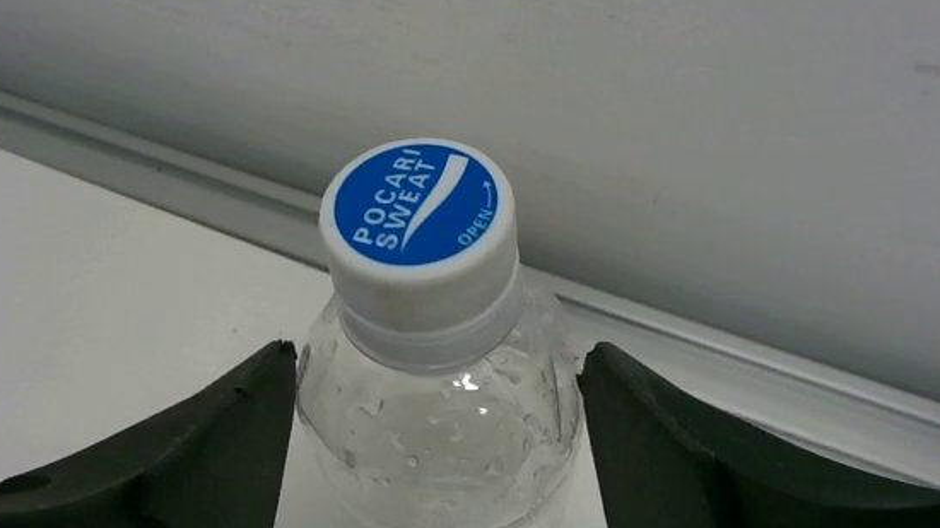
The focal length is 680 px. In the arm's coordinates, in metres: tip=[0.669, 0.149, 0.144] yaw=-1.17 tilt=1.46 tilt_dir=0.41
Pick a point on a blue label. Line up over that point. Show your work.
Blue label: at (414, 204)
Going straight down, the gripper lands at: (439, 360)
Offset right in the picture ≈ -0.002 m
Offset up in the picture ≈ 0.006 m
Picture right, in the arm's axes = (cos(yaw), sin(yaw)) = (cos(-1.17), sin(-1.17)) = (0.390, -0.921)
Picture up, in the arm's axes = (-sin(yaw), cos(yaw)) = (0.921, 0.390)
Move = offset right × picture right + offset up × picture up = -0.002 × (0.390, -0.921) + 0.006 × (0.921, 0.390) = (0.005, 0.004) m
New position = tip + move = (0.669, 0.149) + (0.005, 0.004) = (0.674, 0.153) m
Distance to move = √(0.005² + 0.004²) = 0.006 m
Lined up to begin with (within 0.02 m)? 0.006 < 0.02, so yes
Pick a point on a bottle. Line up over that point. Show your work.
Bottle: at (441, 412)
Going straight down, the gripper lands at: (439, 360)
Offset right in the picture ≈ 0.001 m
Offset up in the picture ≈ -0.016 m
Picture right, in the arm's axes = (cos(yaw), sin(yaw)) = (cos(-1.17), sin(-1.17)) = (0.390, -0.921)
Picture up, in the arm's axes = (-sin(yaw), cos(yaw)) = (0.921, 0.390)
Move = offset right × picture right + offset up × picture up = 0.001 × (0.390, -0.921) + (-0.016) × (0.921, 0.390) = (-0.014, -0.007) m
New position = tip + move = (0.669, 0.149) + (-0.014, -0.007) = (0.655, 0.142) m
Distance to move = √((-0.014)² + (-0.007)²) = 0.016 m
Lined up to begin with (within 0.02 m)? 0.016 < 0.02, so yes
